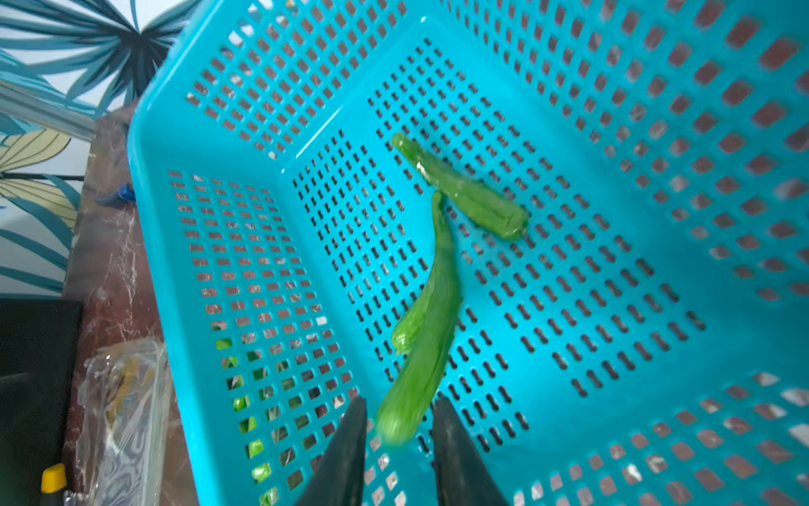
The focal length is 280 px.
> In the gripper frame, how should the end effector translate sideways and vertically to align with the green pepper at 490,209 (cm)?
To center the green pepper at 490,209 on the tool axis, the gripper moves 5.6 centimetres right and 3.0 centimetres up.
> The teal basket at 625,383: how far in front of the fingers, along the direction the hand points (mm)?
Ignoring sideways offset, the teal basket at 625,383 is ahead of the fingertips along the gripper's pointing direction by 42 millimetres.
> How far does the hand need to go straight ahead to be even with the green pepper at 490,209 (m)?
Depth-wise, along the approach, the green pepper at 490,209 lies in front of the fingers by 0.105 metres.
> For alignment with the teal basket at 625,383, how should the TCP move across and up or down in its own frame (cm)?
The sideways and vertical offset from the gripper's axis to the teal basket at 625,383 is 11.9 centimetres right and 3.8 centimetres down.
